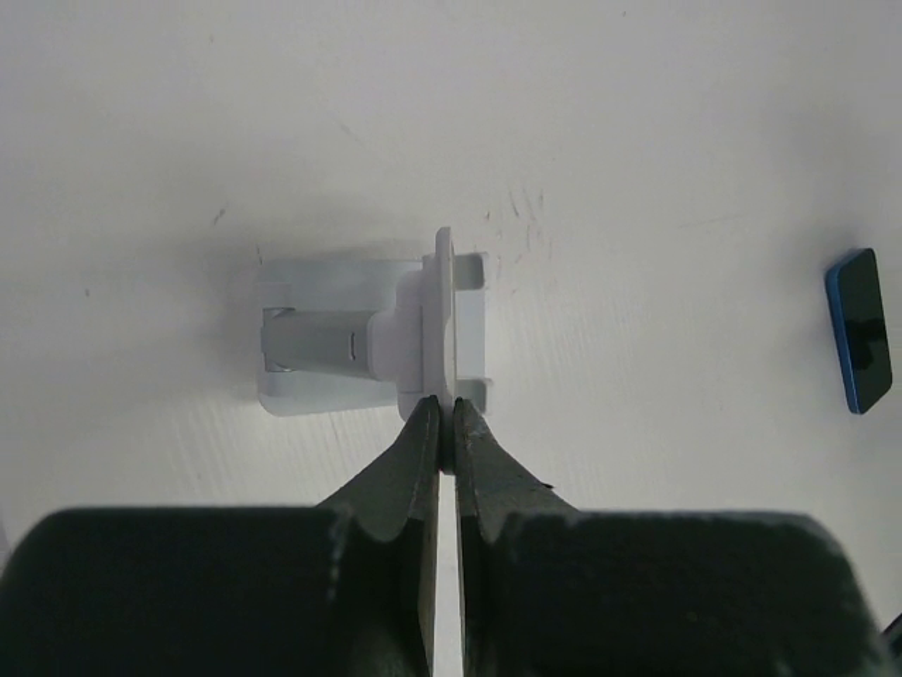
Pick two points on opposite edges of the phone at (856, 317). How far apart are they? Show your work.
True size ≈ 14.9 cm
Opposite edges: (848, 253), (869, 408)
Size in pixels = sqrt((869 - 848)^2 + (408 - 253)^2) = 156 px
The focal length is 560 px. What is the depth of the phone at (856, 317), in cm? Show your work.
Depth = focal length * true size / size in pixels = 560 * 14.9 / 156 = 53.5 cm
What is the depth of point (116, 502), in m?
0.228
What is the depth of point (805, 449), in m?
0.476
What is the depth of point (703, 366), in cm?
40.5
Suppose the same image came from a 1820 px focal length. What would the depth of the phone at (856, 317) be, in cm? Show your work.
Depth = focal length * true size / size in pixels = 1820 * 14.9 / 156 = 173.8 cm
